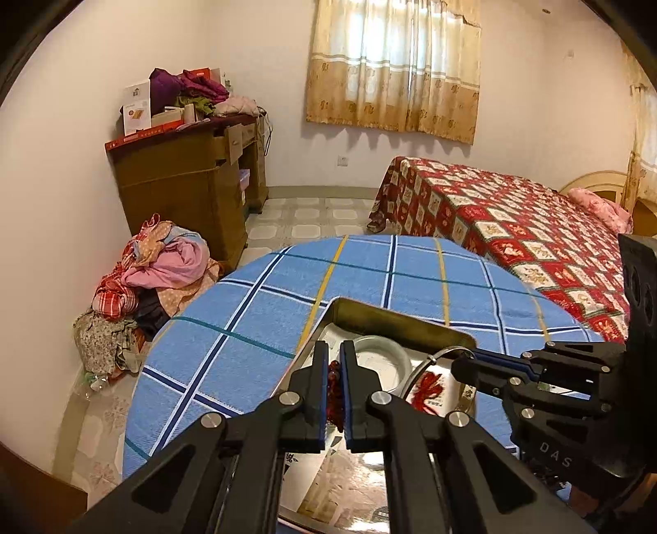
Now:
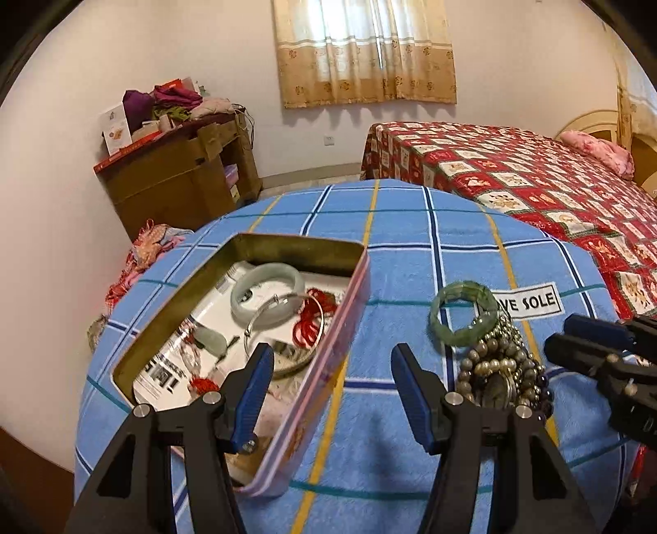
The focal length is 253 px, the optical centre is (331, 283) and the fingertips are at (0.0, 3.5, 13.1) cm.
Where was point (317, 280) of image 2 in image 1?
[418, 358]
